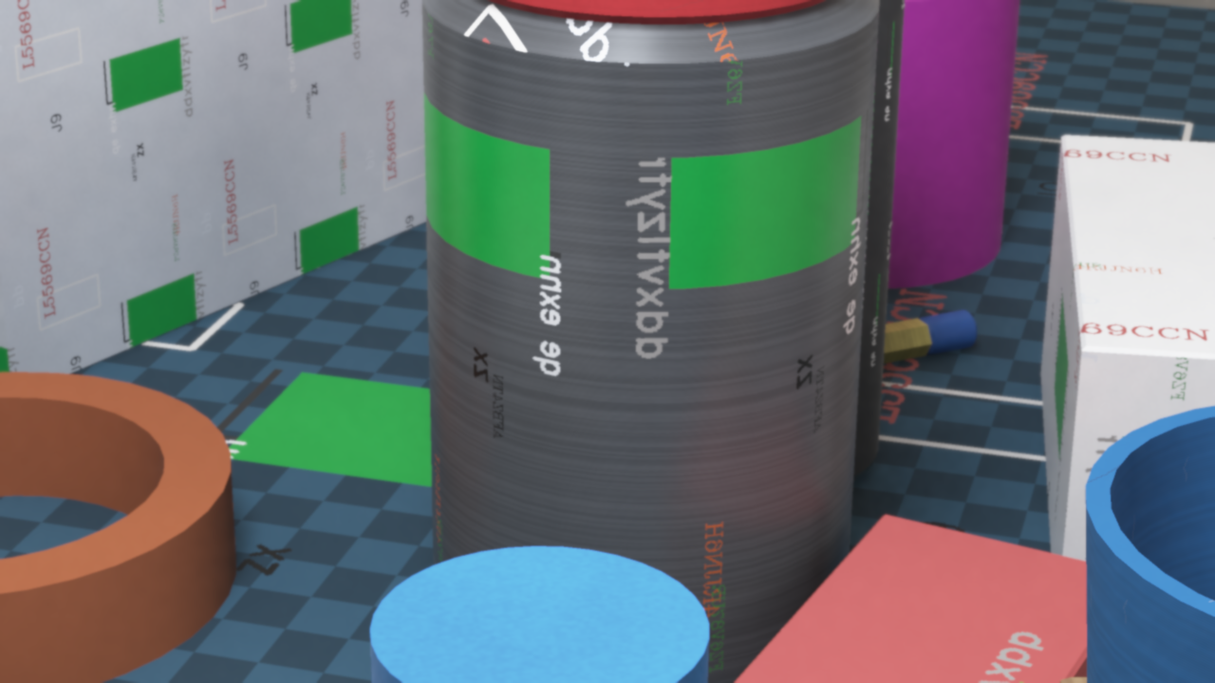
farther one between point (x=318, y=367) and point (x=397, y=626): point (x=318, y=367)
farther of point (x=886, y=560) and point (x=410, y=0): point (x=410, y=0)
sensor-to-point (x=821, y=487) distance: 46.2cm
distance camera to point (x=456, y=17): 43.1cm
